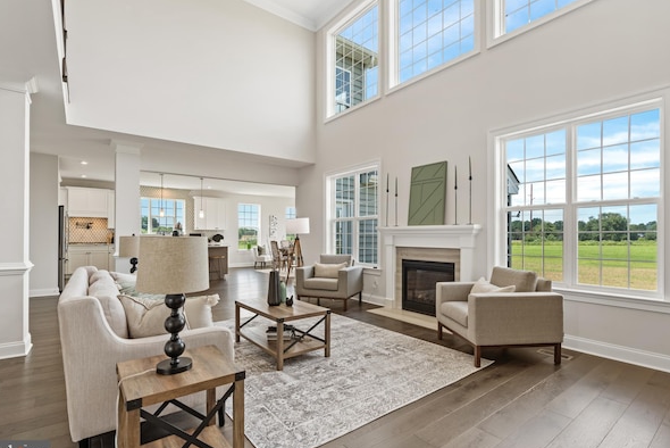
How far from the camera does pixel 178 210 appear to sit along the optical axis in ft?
38.2

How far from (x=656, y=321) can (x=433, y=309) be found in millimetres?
2364

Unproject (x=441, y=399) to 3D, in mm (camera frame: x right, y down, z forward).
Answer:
(750, 1239, 2424)

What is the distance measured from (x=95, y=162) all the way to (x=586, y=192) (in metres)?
8.58

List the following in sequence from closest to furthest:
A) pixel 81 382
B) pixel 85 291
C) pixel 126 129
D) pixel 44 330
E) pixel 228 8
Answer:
pixel 81 382 → pixel 85 291 → pixel 44 330 → pixel 126 129 → pixel 228 8

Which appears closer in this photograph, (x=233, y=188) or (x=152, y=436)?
(x=152, y=436)

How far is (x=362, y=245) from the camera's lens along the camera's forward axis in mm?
6344

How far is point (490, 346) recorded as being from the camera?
304 cm

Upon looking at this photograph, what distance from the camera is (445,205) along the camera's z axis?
15.5 feet

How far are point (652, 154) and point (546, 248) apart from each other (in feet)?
4.18

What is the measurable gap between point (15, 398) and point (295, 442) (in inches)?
84.9

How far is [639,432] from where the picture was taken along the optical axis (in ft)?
6.71

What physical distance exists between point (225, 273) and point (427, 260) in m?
6.26

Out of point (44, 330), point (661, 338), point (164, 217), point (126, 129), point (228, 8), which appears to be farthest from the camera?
point (164, 217)

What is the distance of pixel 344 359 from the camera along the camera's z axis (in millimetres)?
3170

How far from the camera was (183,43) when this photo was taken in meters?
5.52

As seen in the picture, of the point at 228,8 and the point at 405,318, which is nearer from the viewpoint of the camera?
the point at 405,318

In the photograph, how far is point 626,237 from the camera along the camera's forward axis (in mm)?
3305

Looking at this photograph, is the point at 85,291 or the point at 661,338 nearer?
the point at 85,291

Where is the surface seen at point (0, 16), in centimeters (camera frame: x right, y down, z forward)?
(-237, -147, 243)

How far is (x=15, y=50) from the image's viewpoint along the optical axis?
293 cm

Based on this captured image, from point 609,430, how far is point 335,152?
18.3 ft

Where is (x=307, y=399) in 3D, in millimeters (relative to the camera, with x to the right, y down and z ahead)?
(-196, 1234, 2414)
